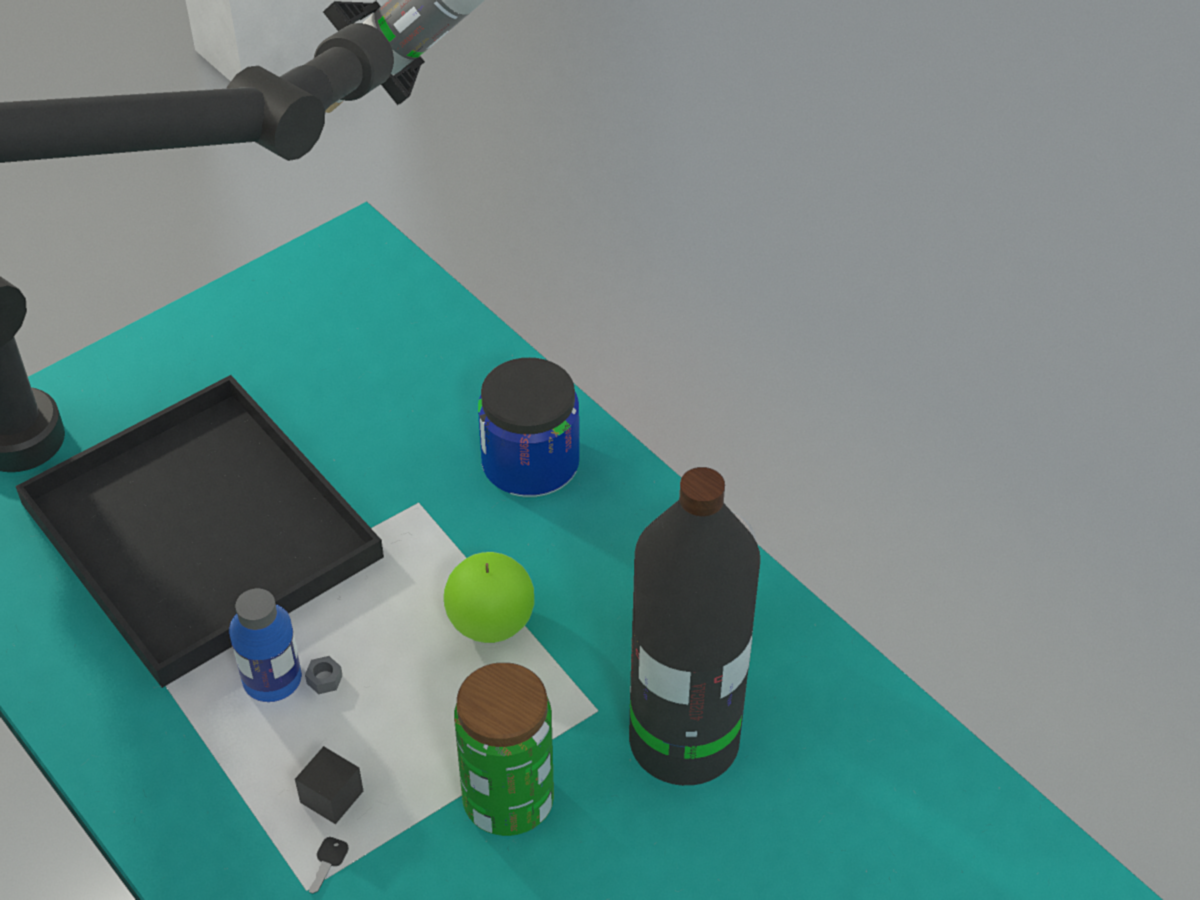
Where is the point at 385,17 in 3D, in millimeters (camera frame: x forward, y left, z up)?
(1773, 207, 417)

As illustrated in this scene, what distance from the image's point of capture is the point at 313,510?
5.258 ft

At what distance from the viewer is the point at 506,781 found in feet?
4.367

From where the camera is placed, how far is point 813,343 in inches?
119.09

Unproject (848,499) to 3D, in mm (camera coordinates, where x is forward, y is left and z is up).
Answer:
(2805, -379, -76)

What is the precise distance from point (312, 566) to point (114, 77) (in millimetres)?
2189

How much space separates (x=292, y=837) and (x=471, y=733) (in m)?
0.194

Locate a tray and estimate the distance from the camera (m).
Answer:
[197, 525], 1.591 m

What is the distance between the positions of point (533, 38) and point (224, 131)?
6.945 feet

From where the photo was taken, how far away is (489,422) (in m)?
1.568

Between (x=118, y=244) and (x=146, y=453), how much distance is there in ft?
5.342

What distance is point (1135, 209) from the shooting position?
127.84 inches

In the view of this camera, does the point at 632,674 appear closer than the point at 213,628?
Yes

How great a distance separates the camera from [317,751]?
1.445 metres

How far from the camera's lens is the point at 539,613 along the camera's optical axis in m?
1.535

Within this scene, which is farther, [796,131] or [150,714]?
[796,131]

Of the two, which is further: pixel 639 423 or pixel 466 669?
pixel 639 423

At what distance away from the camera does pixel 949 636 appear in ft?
8.654
